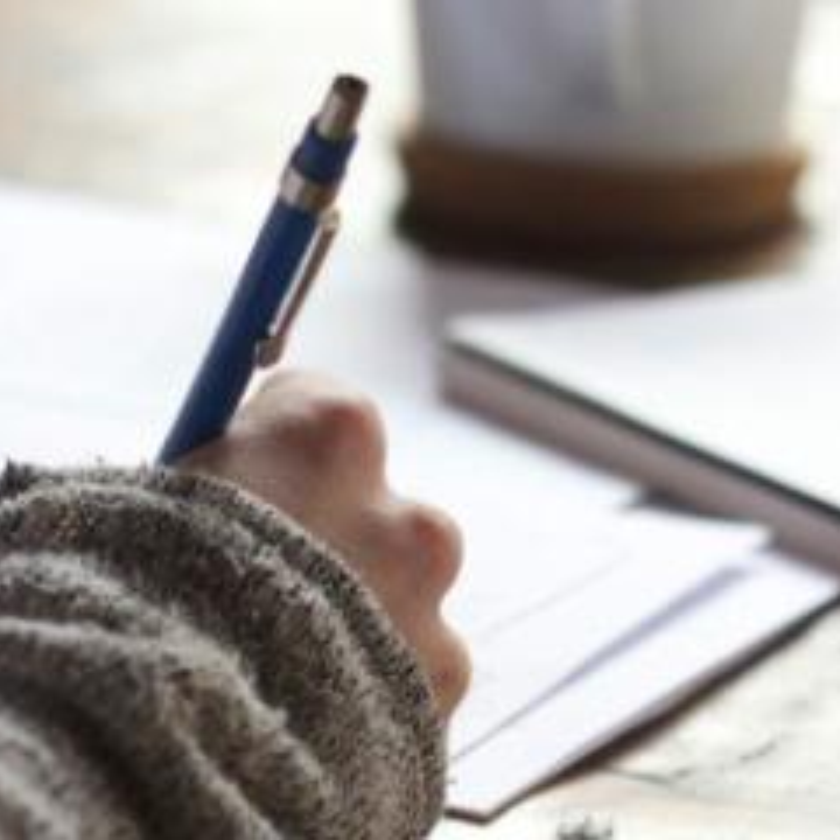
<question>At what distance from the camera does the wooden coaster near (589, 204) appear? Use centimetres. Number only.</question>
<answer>129.8</answer>
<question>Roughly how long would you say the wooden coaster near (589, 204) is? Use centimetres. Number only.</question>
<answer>10.9</answer>
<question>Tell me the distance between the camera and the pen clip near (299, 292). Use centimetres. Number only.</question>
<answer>91.5</answer>
